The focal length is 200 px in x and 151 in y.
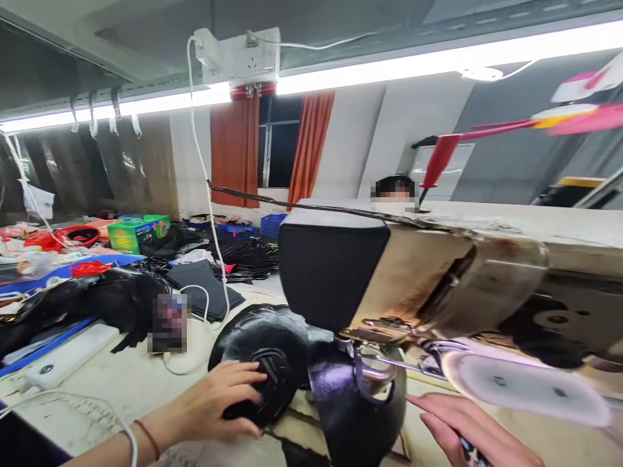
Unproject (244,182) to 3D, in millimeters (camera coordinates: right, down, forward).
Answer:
(-1078, -1142, 3180)

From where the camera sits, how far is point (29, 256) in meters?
0.467

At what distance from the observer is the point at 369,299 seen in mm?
193

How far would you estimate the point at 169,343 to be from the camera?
1.273ft

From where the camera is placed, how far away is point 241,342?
401 mm

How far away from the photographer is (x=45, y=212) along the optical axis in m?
0.751

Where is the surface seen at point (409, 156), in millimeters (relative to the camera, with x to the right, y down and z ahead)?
(1221, -1380, 3282)

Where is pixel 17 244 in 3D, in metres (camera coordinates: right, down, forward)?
(-1.417, 0.079, 0.596)

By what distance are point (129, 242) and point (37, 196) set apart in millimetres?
628

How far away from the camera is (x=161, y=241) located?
3.440 feet

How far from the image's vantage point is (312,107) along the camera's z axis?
2.770 meters

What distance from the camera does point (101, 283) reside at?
0.371 metres

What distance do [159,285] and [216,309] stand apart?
0.610 feet

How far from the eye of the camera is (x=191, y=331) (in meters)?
0.445

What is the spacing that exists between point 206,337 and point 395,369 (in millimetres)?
381
